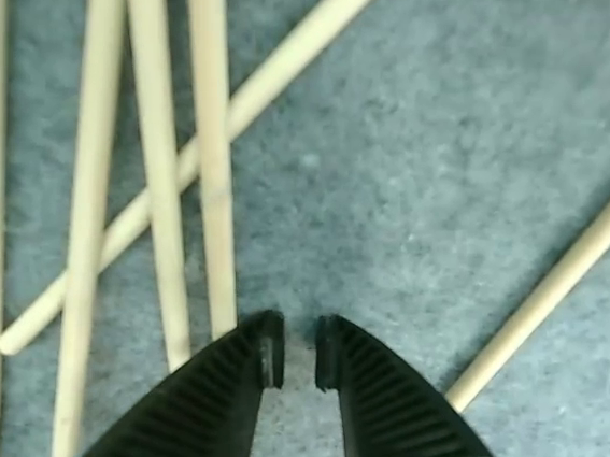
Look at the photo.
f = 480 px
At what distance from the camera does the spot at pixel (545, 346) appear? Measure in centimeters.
Approximately 13.0 centimeters.
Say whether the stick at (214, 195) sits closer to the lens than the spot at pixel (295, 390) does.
yes
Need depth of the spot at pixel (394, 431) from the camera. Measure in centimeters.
The camera is 8.6 centimeters from the spot at pixel (394, 431).
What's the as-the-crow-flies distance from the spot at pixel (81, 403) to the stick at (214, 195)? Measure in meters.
It's about 0.076 meters.
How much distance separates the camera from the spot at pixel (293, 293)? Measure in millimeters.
I'd estimate 127 millimeters.
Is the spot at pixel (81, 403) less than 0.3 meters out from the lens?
yes
